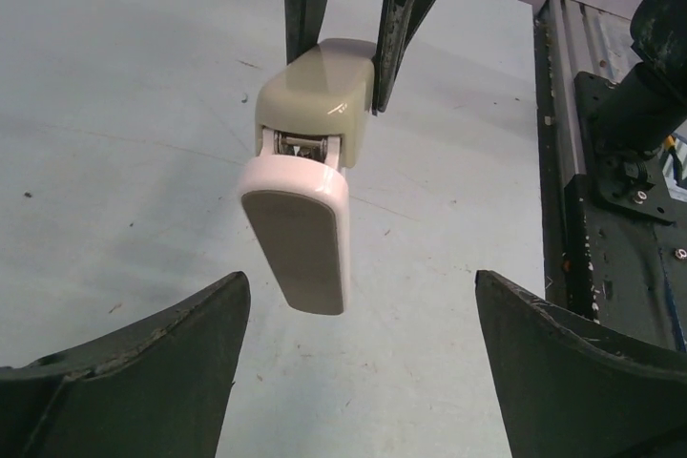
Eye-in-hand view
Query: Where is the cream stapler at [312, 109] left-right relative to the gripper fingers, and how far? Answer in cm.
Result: Left by 1.2 centimetres.
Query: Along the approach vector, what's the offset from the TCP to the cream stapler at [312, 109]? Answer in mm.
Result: About 9 millimetres.
